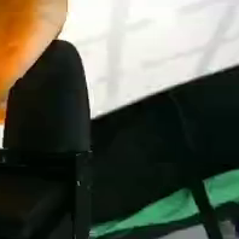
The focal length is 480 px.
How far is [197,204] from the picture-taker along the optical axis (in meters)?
0.803

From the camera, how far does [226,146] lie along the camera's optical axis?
832 millimetres

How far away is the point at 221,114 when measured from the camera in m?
0.854

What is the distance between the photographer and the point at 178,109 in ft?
2.621

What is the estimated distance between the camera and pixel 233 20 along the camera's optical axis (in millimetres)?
395

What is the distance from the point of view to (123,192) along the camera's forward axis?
2.566ft

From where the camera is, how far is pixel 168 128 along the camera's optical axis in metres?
0.794

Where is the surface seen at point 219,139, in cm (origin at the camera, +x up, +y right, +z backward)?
(-3.4, 16.0, -83.6)

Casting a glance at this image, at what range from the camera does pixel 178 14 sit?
343 millimetres

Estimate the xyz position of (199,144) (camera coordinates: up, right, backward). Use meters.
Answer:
(-0.042, 0.128, -0.828)

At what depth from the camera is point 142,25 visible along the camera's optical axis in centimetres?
34.4

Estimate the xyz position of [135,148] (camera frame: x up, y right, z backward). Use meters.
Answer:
(-0.048, 0.023, -0.782)
